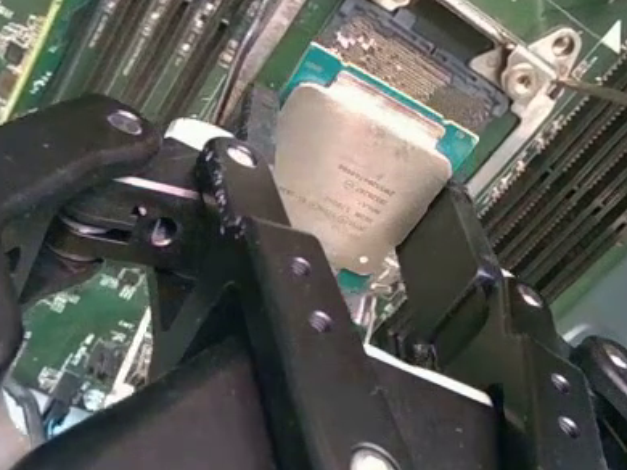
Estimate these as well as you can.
| distance to pixel (193, 2) minus distance to pixel (259, 419) | 3.2 inches |
| pixel (18, 214) camera distance | 3.0 inches |
| pixel (259, 97) depth estimate | 5.5 inches |
| pixel (151, 173) distance from viewpoint | 4.1 inches |
| pixel (192, 425) z-depth | 2.6 inches |
| depth reading for pixel (368, 242) | 6.1 inches |
